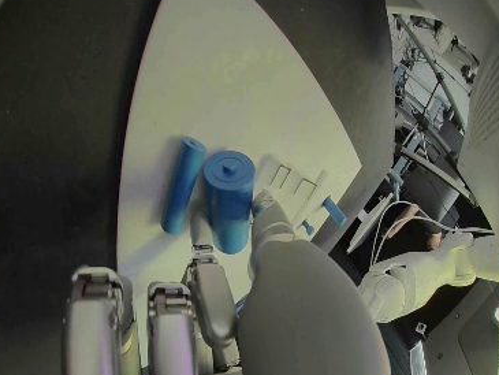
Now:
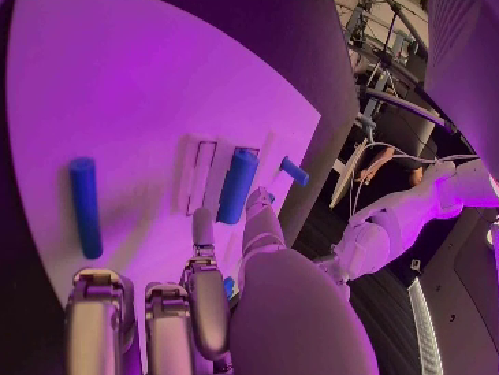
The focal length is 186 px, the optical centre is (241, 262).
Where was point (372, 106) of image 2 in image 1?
[402, 163]
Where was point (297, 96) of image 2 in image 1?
[349, 145]
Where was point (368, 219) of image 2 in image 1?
[388, 271]
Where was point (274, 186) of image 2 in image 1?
[312, 218]
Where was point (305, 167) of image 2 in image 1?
[341, 209]
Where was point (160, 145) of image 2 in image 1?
[249, 155]
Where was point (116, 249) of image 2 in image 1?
[185, 232]
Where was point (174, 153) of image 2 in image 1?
[256, 166]
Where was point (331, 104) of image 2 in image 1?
[372, 157]
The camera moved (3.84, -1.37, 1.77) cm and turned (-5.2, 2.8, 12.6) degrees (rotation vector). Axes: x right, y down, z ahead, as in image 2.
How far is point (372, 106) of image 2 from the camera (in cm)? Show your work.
In image 1: (402, 163)
Lens distortion: too large to triangulate
Depth: about 91.3 cm
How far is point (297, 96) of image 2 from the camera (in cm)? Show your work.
In image 1: (349, 145)
Lens distortion: too large to triangulate
Depth: about 19.7 cm
